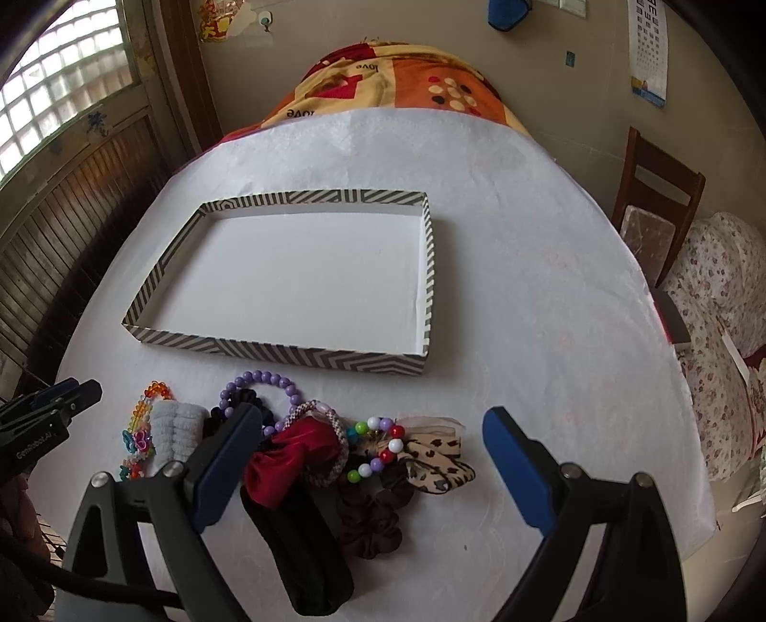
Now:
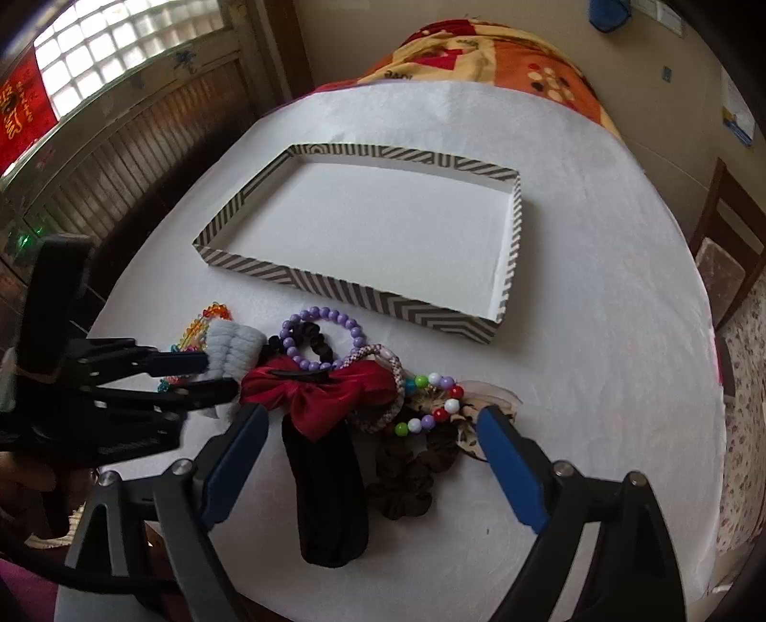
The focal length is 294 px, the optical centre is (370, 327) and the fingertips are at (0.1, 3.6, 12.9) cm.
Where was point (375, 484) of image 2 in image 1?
[343, 534]
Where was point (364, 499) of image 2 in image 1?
[338, 547]
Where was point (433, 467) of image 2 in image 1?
[393, 505]
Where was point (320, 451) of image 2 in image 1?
[283, 515]
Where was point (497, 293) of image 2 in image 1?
[420, 323]
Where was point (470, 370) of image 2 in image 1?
[407, 405]
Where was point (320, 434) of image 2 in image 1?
[278, 500]
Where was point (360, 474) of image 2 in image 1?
[327, 526]
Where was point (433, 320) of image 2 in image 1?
[362, 365]
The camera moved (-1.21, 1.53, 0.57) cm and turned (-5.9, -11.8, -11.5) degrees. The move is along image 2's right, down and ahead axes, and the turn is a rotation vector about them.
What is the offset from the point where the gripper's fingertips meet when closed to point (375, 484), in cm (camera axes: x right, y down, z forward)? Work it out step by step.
Same point in image 1: (343, 534)
Lens distortion: too large to triangulate
Depth ≈ 17.1 cm
Right of the camera ≈ 0.3 cm
Down from the camera ≈ 10.2 cm
Offset = (right, down, depth) − fingertips = (0.3, 10.2, 17.1) − (0.1, 3.6, 12.9) = (0.2, 6.6, 4.2) cm
Would the fingertips close on that exact spot? no
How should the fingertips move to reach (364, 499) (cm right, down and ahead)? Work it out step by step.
Same point in image 1: (338, 547)
Lens distortion: too large to triangulate
Depth ≈ 16.7 cm
Right of the camera ≈ -0.4 cm
Down from the camera ≈ 11.2 cm
Offset = (right, down, depth) − fingertips = (-0.4, 11.2, 16.7) − (0.1, 3.6, 12.9) = (-0.5, 7.6, 3.8) cm
Would the fingertips close on that exact spot? no
